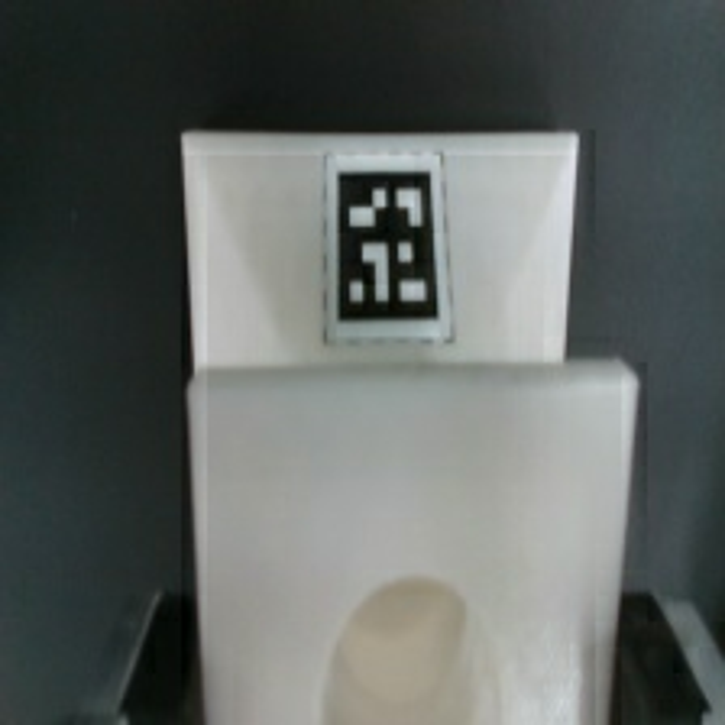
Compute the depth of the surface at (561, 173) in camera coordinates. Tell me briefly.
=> 11.9 cm or so.
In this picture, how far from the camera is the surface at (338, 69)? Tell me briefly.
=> It's about 11.8 cm away.
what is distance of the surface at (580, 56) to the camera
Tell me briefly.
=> I'd say 12.1 cm.
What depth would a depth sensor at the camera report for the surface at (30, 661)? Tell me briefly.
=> Looks like 13.6 cm.
